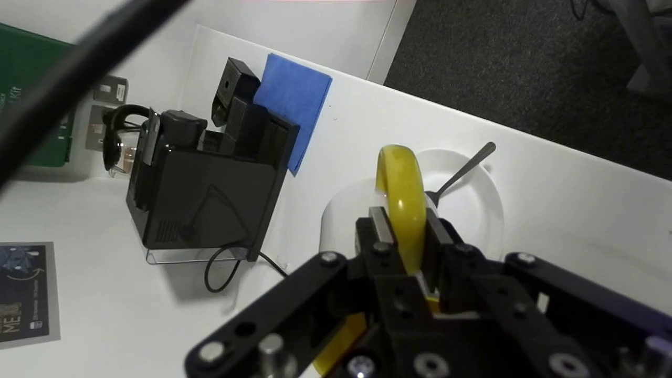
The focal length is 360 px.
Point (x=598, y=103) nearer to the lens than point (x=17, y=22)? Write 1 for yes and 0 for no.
0
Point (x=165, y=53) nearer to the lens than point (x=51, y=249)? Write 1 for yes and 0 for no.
0
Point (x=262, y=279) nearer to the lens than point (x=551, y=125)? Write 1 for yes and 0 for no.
1
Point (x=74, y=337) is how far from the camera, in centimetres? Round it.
About 62 cm.
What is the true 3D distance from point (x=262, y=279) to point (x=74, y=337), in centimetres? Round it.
About 33 cm.
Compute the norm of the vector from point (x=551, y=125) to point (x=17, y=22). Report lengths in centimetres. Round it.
About 155 cm.
